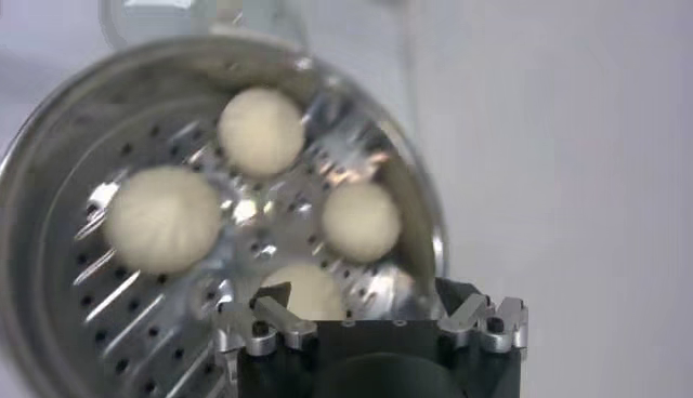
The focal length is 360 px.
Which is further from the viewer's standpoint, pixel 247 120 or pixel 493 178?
pixel 493 178

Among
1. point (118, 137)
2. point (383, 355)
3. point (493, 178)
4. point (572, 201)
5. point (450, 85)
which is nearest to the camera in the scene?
point (383, 355)

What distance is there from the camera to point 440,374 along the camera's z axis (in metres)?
0.128

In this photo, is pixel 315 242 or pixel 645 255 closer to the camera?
pixel 315 242

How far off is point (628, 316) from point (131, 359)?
18.30 inches

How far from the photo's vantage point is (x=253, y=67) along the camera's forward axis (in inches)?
11.78

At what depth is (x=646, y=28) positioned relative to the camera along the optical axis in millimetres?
393

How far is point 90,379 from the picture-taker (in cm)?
21.5

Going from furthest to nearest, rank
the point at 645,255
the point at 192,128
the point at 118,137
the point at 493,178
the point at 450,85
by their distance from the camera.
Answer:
the point at 450,85 → the point at 493,178 → the point at 645,255 → the point at 192,128 → the point at 118,137

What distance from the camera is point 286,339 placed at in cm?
15.0

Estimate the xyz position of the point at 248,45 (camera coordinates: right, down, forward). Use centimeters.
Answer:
(-8.0, -12.7, 28.1)

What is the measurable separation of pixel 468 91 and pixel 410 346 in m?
0.537

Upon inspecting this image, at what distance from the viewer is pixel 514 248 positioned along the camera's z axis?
1.610 ft

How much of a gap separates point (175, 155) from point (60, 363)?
16.3cm

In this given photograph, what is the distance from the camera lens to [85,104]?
0.724 ft

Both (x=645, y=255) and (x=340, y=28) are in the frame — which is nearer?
(x=645, y=255)

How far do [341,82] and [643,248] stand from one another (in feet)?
1.173

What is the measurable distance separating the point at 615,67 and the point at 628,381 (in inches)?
13.75

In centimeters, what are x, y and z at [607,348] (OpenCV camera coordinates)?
(28.4, 15.7, 38.8)

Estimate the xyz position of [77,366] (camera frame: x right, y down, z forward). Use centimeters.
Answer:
(-16.5, 9.7, 21.4)

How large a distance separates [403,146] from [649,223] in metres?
0.276

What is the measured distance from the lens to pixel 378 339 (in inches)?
5.97

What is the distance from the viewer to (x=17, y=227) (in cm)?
18.9
